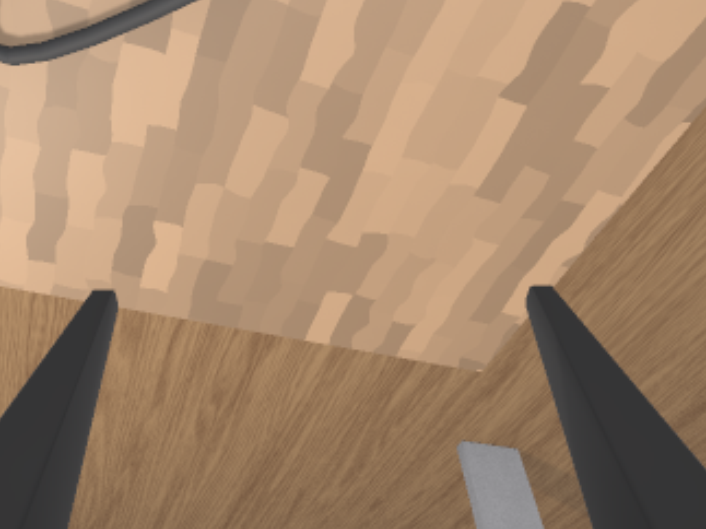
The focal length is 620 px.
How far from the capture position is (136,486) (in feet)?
6.75

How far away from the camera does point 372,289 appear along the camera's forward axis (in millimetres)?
263

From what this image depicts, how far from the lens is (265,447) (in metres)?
1.95

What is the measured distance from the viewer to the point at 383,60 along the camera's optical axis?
0.19m

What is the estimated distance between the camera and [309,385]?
1.74m

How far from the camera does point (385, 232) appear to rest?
241mm

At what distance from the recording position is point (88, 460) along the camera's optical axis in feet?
6.29

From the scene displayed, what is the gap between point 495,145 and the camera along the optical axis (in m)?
0.22

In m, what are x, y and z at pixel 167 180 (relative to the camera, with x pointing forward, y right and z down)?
(0.211, -0.066, -0.030)

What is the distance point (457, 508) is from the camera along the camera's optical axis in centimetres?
235.0
